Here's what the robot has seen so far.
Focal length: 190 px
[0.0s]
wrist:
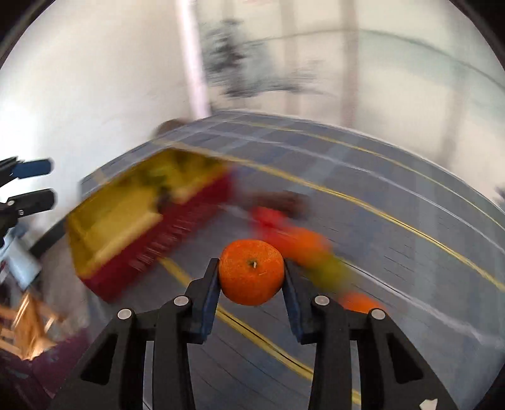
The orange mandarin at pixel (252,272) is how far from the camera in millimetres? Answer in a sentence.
From the viewpoint of this photo, the orange mandarin at pixel (252,272) is 93 mm away.
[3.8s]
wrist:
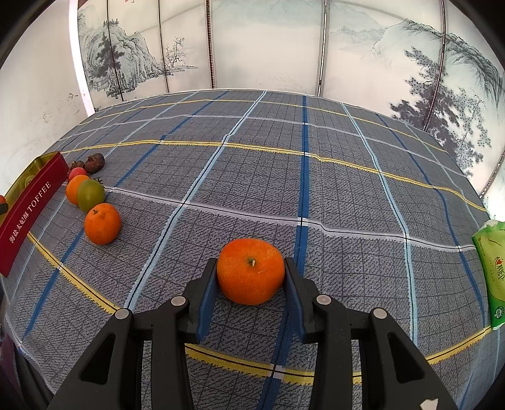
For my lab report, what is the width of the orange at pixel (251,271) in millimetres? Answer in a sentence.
From the image, the width of the orange at pixel (251,271) is estimated at 36 mm.
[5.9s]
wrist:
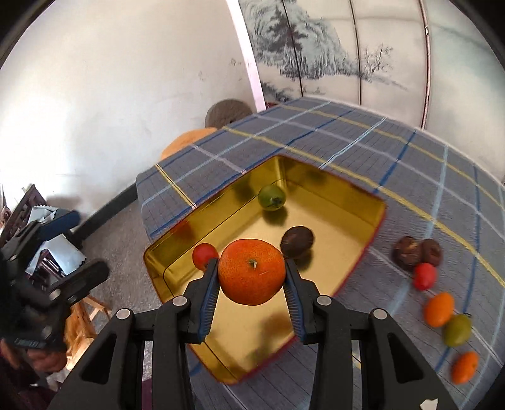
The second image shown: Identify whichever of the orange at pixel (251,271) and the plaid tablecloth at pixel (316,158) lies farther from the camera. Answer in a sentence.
Ranking the orange at pixel (251,271) and the plaid tablecloth at pixel (316,158) by depth, the farther comes out as the plaid tablecloth.
